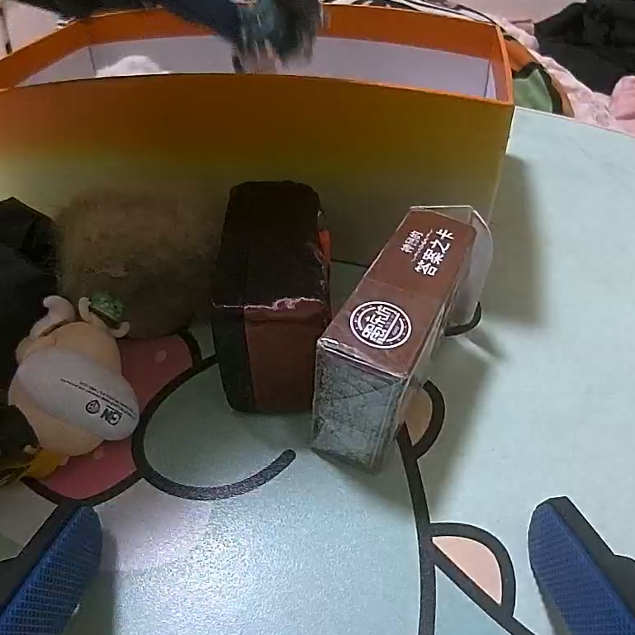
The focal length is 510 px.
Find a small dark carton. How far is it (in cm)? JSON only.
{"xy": [372, 353], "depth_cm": 9.9}
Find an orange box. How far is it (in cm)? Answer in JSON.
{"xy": [395, 115], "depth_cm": 13.5}
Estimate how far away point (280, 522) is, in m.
0.118
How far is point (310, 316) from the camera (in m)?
0.111
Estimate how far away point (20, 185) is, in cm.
18.0
